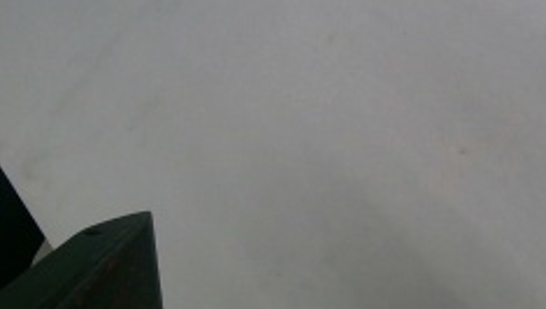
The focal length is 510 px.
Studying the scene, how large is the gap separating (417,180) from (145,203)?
106 millimetres

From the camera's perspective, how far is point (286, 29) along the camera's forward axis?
201 millimetres

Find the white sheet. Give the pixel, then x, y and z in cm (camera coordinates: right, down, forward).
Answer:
(410,133), at (4.8, -0.7, 17.2)

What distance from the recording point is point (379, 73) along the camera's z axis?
0.596 ft

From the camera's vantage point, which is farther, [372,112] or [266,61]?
[266,61]

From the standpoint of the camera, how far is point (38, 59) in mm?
246

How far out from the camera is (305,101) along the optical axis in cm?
19.0

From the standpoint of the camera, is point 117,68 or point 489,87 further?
point 117,68

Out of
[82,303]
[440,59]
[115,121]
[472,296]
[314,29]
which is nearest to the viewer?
[82,303]

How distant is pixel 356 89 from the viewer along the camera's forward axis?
18.3cm

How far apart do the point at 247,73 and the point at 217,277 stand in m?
0.08

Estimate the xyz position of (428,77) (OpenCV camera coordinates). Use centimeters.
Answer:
(5.5, -2.7, 17.4)

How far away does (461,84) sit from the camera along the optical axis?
0.555 ft

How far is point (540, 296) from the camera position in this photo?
5.61 inches

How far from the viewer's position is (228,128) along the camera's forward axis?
19.9cm

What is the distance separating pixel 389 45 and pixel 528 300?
3.94 inches

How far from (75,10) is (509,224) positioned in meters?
0.20

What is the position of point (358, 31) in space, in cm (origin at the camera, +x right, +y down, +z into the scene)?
(3.2, -4.5, 18.9)
